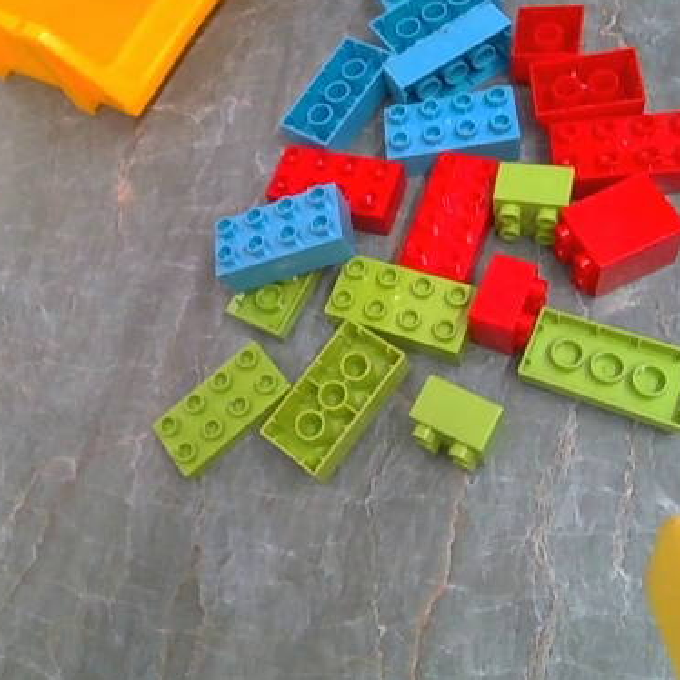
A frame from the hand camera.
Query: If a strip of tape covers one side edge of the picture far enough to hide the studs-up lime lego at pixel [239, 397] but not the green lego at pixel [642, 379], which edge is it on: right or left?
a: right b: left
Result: b
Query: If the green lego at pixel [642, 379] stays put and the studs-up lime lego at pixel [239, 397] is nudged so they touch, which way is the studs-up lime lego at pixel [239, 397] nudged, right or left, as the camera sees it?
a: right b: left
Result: a
